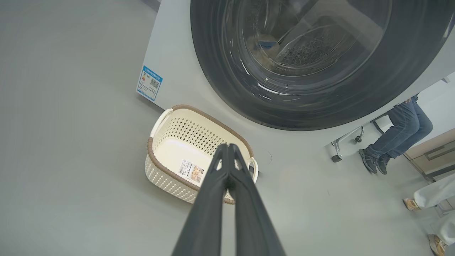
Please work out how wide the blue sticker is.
Around 2.7 inches
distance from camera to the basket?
Around 22.7 inches
